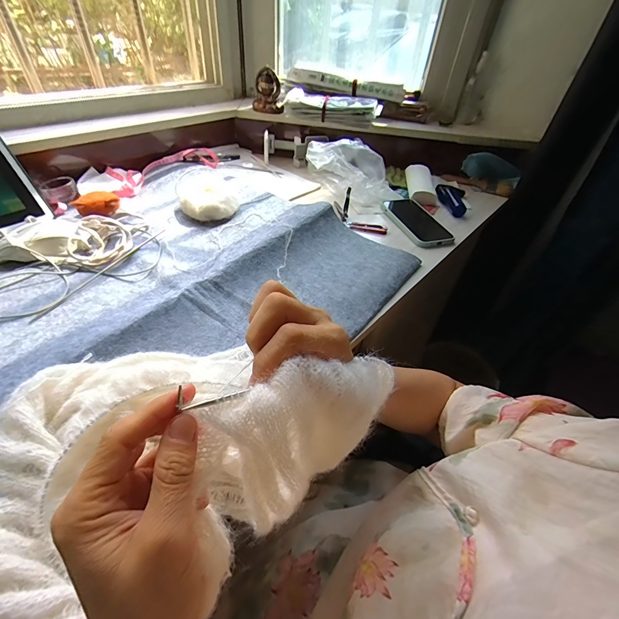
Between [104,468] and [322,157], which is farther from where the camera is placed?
[322,157]

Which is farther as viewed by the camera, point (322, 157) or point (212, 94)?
point (212, 94)

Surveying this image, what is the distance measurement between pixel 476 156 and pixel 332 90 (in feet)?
1.279

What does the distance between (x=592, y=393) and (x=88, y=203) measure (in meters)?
1.863

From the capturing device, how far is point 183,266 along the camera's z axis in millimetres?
487

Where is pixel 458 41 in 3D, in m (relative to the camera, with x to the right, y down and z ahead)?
(0.325, -0.587, 0.715)

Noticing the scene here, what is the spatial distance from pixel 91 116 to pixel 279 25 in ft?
1.628

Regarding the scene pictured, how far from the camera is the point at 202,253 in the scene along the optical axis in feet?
1.697

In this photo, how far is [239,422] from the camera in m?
0.173

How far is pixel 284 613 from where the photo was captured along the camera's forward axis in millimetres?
319

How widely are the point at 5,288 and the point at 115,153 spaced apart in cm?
46.1

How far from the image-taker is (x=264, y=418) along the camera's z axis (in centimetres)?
17.3

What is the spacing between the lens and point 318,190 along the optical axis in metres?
0.741

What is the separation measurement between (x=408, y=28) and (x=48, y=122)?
0.834 m

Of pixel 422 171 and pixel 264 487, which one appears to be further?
pixel 422 171

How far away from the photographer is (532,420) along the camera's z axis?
0.290 meters

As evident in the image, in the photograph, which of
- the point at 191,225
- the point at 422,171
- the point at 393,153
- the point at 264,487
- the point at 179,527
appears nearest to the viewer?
the point at 179,527

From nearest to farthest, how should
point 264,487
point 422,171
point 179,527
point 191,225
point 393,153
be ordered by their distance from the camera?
point 179,527 < point 264,487 < point 191,225 < point 422,171 < point 393,153

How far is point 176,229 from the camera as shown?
560 mm

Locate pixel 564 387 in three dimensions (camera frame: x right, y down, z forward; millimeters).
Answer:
(1125, 344, 1445)

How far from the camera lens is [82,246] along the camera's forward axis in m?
0.486

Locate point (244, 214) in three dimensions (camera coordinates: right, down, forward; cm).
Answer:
(-12.2, -17.9, 61.3)

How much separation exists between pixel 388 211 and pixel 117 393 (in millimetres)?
583
